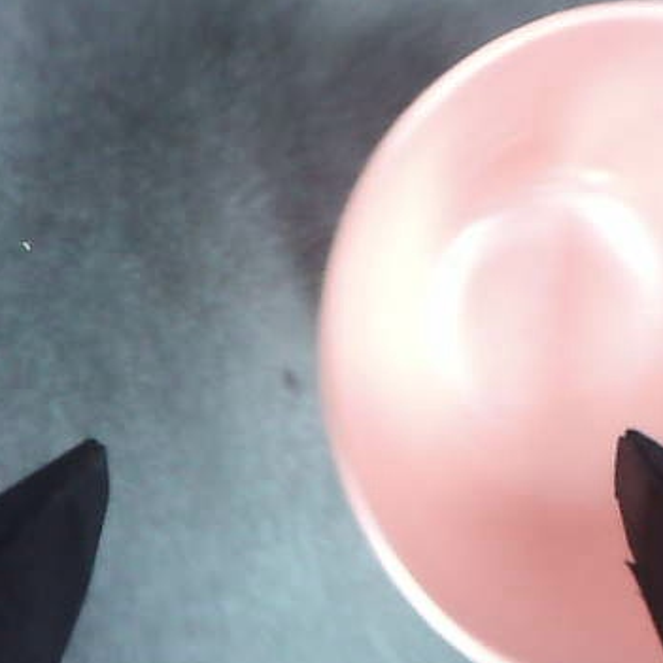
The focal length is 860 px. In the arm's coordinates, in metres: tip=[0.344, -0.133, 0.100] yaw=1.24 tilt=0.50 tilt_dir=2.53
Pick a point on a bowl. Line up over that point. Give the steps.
Bowl: at (650, 220)
Spot straight below the gripper: (358, 449)
Error right in the picture ≈ 0.073 m
Error up in the picture ≈ 0.045 m
Picture right, in the arm's axes = (cos(yaw), sin(yaw)) = (cos(1.24), sin(1.24)) = (0.325, 0.946)
Picture up, in the arm's axes = (-sin(yaw), cos(yaw)) = (-0.946, 0.325)
Move = error right × picture right + error up × picture up = 0.073 × (0.325, 0.946) + 0.045 × (-0.946, 0.325) = (-0.019, 0.084) m
New position = tip + move = (0.344, -0.133) + (-0.019, 0.084) = (0.325, -0.049) m
Distance to move = √((-0.019)² + 0.084²) = 0.086 m
Lined up before moving (within 0.02 m)? 0.086 ≥ 0.02, so no
